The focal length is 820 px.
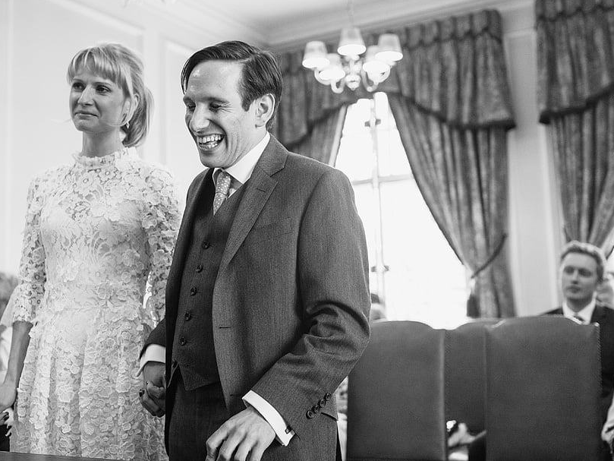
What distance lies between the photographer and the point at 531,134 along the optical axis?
253 inches

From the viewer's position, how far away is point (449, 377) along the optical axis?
2.80 m

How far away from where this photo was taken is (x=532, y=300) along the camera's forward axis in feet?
20.8

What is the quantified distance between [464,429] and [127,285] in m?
2.55

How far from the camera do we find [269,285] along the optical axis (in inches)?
56.7

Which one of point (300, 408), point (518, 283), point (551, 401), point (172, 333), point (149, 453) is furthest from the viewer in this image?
point (518, 283)

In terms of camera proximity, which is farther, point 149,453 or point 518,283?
point 518,283

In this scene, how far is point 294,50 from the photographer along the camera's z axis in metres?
7.44

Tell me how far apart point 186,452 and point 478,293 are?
509 cm

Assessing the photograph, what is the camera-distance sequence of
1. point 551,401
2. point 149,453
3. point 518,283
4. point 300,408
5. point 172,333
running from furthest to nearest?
point 518,283 > point 551,401 > point 149,453 > point 172,333 > point 300,408

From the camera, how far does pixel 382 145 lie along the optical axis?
23.2 feet

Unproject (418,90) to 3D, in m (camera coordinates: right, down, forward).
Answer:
(0.90, -1.13, 6.69)

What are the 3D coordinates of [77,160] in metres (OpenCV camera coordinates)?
(-0.58, -0.18, 2.04)

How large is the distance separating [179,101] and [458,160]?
7.46 feet

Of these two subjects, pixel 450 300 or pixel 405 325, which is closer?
pixel 405 325

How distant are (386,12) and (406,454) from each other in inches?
201

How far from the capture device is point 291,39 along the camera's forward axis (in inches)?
292

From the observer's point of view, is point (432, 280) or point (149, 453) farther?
point (432, 280)

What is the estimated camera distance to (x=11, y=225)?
4.81 m

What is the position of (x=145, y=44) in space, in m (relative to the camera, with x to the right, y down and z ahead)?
(-1.22, -1.41, 6.11)

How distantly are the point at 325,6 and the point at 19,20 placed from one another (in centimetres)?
282

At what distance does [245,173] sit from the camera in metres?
1.56

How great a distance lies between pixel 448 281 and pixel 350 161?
4.53ft
